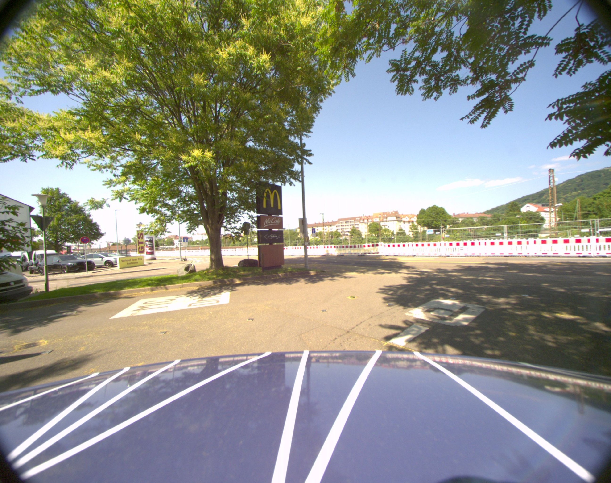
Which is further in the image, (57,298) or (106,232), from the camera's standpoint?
(106,232)

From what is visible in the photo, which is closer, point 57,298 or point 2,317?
point 2,317

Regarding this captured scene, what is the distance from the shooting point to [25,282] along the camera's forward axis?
309 inches

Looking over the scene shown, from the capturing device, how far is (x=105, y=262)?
22.6 metres

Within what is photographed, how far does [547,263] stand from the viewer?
1052 cm

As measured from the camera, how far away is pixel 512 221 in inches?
3138

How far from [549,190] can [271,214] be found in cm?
4087

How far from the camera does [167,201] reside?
1002 centimetres

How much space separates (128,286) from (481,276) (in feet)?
46.2

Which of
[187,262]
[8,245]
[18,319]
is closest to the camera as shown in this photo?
[18,319]

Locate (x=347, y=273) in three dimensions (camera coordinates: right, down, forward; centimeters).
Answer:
(193, 143, 1025)

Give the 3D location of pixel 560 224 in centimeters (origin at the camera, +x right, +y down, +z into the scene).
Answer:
(4128, -313, 3491)

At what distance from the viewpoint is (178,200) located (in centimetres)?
1052

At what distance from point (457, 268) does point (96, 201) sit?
59.2 feet

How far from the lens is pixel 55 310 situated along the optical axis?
6.00 m

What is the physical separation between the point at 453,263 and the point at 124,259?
90.8 ft

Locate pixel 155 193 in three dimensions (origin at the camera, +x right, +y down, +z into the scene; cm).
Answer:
(-669, -221, 947)

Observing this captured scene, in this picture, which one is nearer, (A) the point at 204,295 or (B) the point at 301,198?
(A) the point at 204,295

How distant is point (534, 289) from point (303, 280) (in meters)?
7.18

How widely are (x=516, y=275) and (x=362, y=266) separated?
718cm

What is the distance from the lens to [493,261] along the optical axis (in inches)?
481

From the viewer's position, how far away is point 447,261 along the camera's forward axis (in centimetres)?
1336

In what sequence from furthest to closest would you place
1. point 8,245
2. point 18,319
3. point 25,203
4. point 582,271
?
point 25,203 > point 582,271 > point 8,245 > point 18,319
